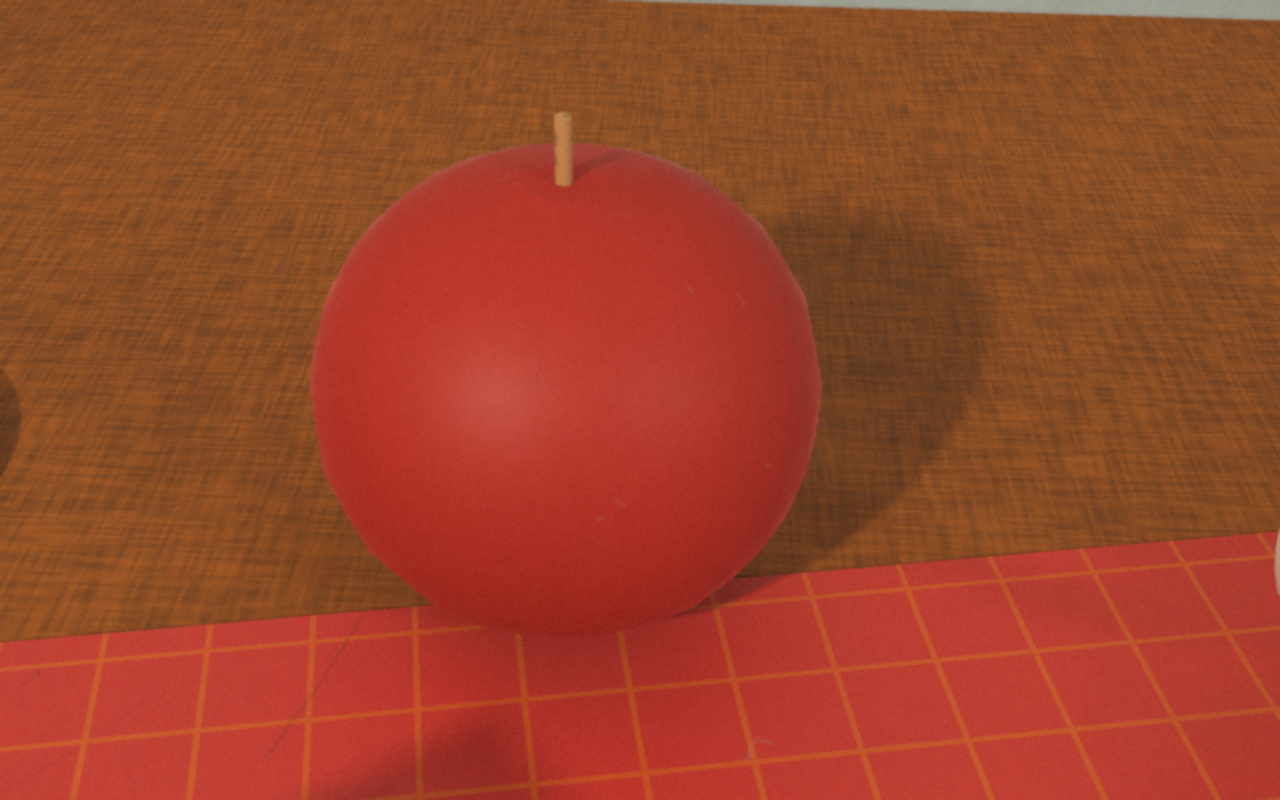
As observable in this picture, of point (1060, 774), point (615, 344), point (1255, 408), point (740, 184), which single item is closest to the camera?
point (615, 344)

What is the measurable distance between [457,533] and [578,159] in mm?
58

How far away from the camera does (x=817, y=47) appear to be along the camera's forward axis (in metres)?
0.432

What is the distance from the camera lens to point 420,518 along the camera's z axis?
0.674 feet

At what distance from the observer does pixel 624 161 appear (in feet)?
0.725

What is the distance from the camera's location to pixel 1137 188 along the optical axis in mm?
368

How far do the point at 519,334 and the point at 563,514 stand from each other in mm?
25

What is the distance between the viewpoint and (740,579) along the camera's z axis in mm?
253

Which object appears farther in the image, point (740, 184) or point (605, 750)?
point (740, 184)

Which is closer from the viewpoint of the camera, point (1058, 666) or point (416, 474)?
point (416, 474)

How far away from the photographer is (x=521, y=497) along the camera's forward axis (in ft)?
0.651

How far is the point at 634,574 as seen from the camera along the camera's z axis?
8.16 inches

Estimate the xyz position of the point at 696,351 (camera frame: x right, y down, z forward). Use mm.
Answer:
(8, -7, 201)

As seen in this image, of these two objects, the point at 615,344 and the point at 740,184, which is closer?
the point at 615,344

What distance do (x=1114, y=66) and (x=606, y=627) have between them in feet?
0.917

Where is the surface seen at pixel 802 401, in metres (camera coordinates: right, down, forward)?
(0.024, 0.000, 0.217)

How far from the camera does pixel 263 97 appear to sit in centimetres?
40.1

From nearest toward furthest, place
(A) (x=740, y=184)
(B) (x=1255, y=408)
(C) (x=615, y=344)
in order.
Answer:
(C) (x=615, y=344)
(B) (x=1255, y=408)
(A) (x=740, y=184)

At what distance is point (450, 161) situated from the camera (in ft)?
1.226

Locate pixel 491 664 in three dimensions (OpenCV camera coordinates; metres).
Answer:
(-0.023, 0.042, 0.236)

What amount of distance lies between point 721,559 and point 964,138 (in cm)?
20.9

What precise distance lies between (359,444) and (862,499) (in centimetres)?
10.3

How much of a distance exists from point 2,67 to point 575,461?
0.292 metres
